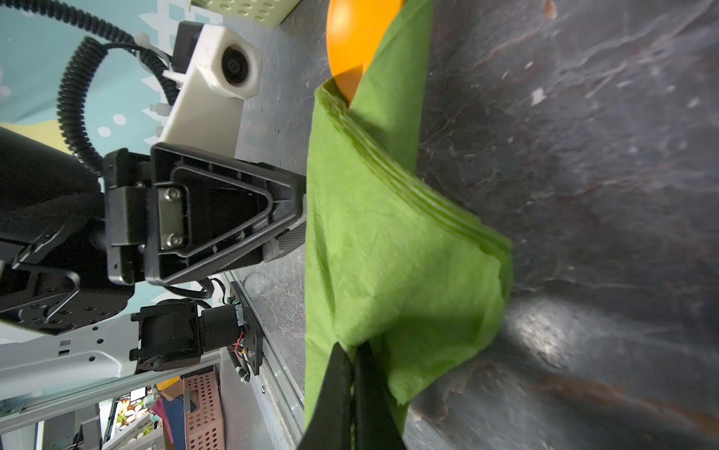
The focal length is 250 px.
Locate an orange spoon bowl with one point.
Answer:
[354,38]

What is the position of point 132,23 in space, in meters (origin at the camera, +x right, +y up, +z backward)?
(-0.469, 0.381, -0.532)

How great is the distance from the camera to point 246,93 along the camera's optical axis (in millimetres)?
168

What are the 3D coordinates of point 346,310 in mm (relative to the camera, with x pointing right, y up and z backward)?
(-2, -30, -84)

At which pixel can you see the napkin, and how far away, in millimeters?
[381, 240], 80 millimeters

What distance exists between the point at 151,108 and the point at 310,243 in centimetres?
67.5

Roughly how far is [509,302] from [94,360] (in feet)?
1.453

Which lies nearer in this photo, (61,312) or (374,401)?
(374,401)

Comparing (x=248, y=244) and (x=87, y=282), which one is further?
(x=87, y=282)

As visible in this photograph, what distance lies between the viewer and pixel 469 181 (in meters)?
0.105

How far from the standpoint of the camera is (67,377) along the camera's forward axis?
0.948 ft

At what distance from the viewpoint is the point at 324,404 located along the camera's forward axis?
0.066 m

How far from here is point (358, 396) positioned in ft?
0.224

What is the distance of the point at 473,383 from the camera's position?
0.347ft

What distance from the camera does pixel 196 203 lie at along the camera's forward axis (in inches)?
5.24

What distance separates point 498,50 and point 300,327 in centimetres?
25.1

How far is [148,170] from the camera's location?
0.439 feet

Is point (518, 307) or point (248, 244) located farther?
point (248, 244)

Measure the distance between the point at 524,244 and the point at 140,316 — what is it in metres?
0.449
